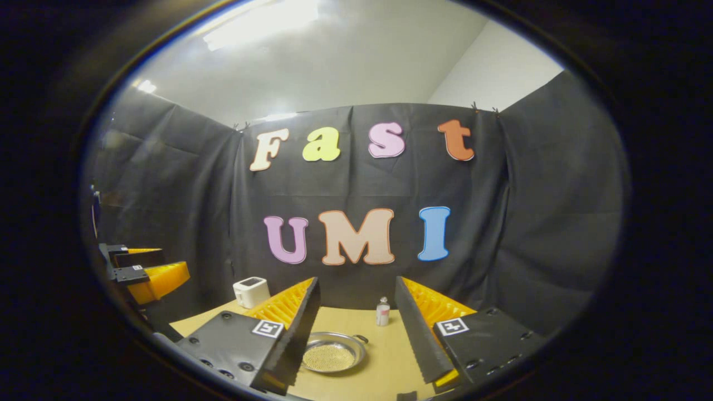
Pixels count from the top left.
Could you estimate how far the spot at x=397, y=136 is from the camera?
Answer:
Estimated at 86.4 cm.
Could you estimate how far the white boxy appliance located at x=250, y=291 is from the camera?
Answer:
Estimated at 72.2 cm.
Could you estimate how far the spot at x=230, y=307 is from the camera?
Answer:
Estimated at 66.4 cm.
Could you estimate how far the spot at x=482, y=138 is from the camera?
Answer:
Estimated at 74.8 cm.
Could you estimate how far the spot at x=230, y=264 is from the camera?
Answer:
Estimated at 92.2 cm.
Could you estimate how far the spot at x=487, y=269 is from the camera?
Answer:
Estimated at 72.4 cm.
